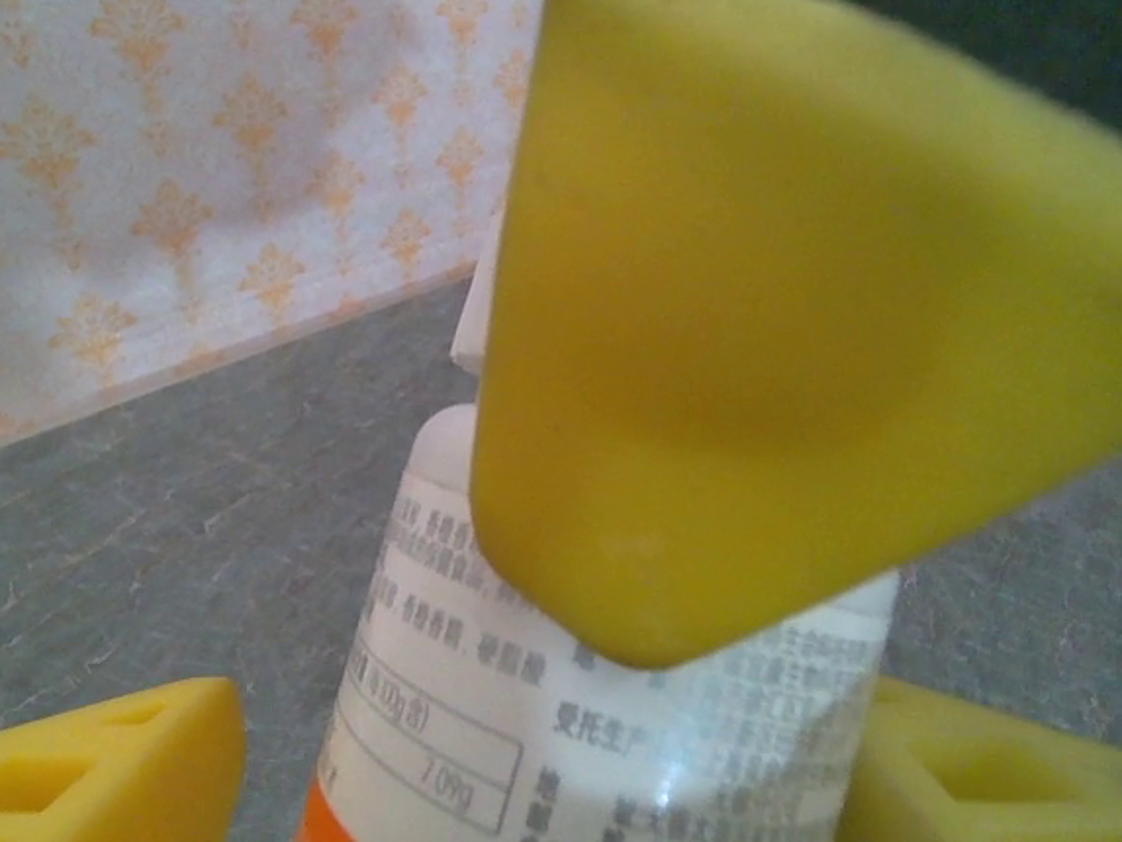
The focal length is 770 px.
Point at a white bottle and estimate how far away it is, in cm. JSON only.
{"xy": [633, 723], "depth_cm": 4.8}
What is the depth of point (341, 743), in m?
0.062
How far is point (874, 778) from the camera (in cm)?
6.0
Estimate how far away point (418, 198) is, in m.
0.702
